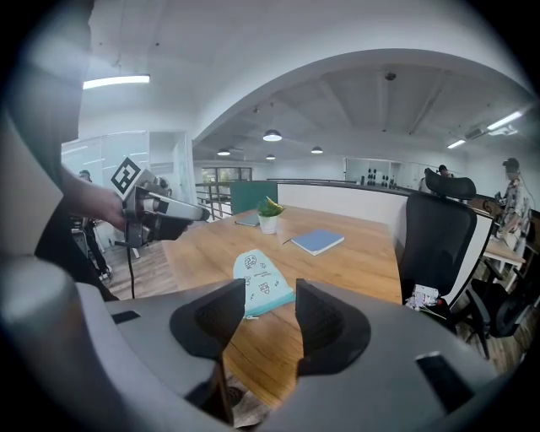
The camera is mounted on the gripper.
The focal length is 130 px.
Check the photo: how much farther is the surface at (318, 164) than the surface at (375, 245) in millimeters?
It's 4981 millimeters farther away.
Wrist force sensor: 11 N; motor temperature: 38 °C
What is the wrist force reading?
The wrist force reading is 11 N.
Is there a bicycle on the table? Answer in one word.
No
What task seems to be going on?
Handheld grippers seem to be being used to handle items on a table.
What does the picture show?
A fisheye view from a gripper over a wooden table holding a light blue patterned item, a blue notebook and a potted plant, in an office with chairs and people.
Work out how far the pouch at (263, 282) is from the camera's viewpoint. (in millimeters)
Its depth is about 302 millimeters.
